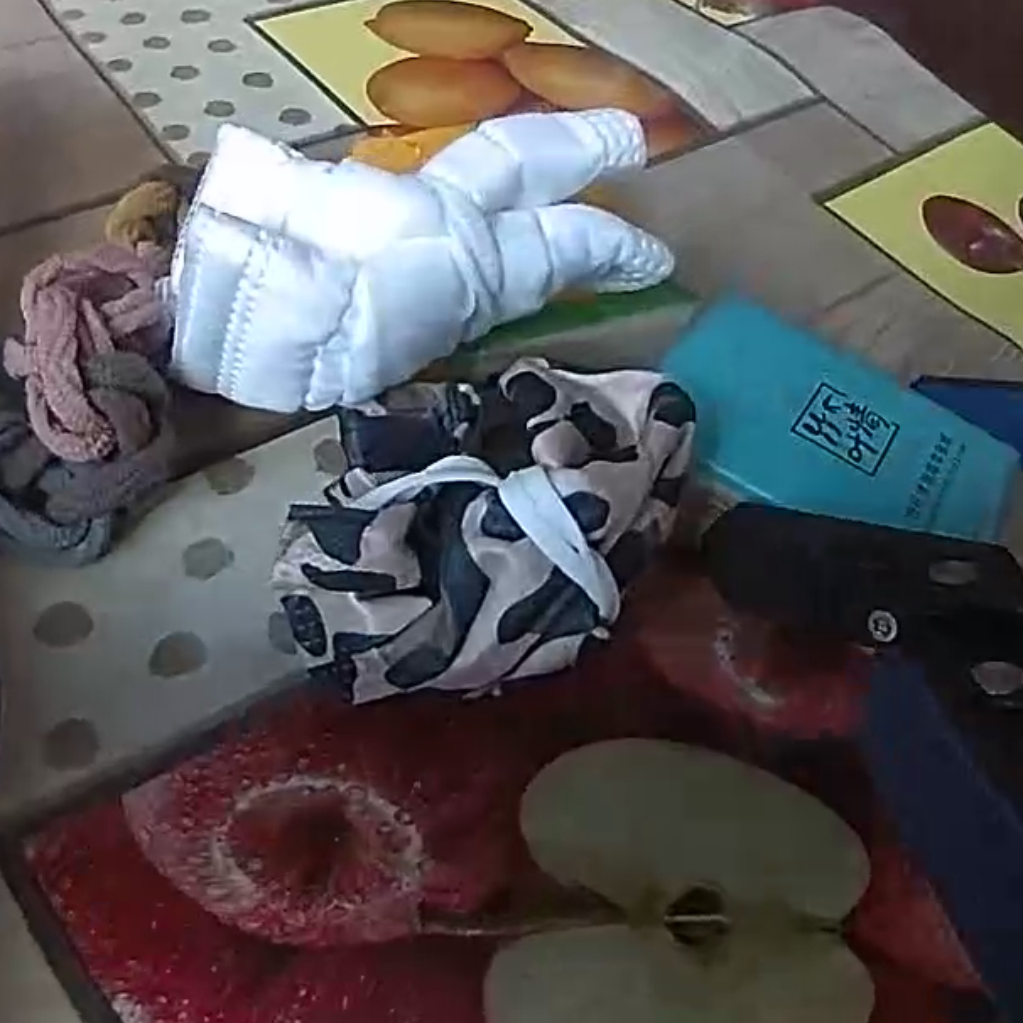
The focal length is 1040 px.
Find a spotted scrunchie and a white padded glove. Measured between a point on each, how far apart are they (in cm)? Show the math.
Spotted scrunchie: pixel (476, 539), depth ~ 14.4 cm
White padded glove: pixel (409, 269), depth ~ 15.7 cm
Offset across the image ~ 4.0 cm
Depth offset = 15.7 - 14.4 = 1.3 cm
Distance = sqrt(offset across the image**2 + depth offset**2) = sqrt(4.0**2 + 1.3**2) = 4.2 cm
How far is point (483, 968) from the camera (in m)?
0.131
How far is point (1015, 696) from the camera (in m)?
0.104
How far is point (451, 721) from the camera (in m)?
0.160
